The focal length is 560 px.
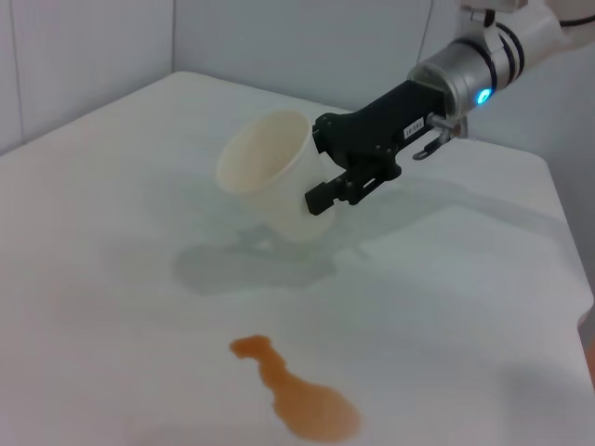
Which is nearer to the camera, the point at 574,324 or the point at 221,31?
the point at 574,324

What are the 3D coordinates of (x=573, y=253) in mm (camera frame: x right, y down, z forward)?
(295, 29, 599)

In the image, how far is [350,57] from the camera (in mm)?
849

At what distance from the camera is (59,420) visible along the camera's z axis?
1.052 ft

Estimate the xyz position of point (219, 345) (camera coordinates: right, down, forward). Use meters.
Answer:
(-0.049, 0.083, 0.393)

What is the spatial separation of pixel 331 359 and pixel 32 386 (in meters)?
0.191

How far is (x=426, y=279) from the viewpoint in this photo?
50.8 cm

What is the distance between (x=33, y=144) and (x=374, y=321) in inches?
16.27

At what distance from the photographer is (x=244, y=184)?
1.476ft

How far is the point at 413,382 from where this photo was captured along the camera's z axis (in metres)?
0.393

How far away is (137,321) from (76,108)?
15.54 inches

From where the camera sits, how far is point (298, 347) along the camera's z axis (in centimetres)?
40.5

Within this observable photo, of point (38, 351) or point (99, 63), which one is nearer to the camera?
point (38, 351)

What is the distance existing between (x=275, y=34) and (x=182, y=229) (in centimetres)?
46.2

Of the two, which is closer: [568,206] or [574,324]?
[574,324]

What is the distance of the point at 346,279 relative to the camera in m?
0.488

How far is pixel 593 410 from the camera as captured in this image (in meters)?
0.398

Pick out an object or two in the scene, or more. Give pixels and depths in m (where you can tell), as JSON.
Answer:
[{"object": "puddle", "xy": [299, 399], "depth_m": 0.363}, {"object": "cup", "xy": [264, 172]}]
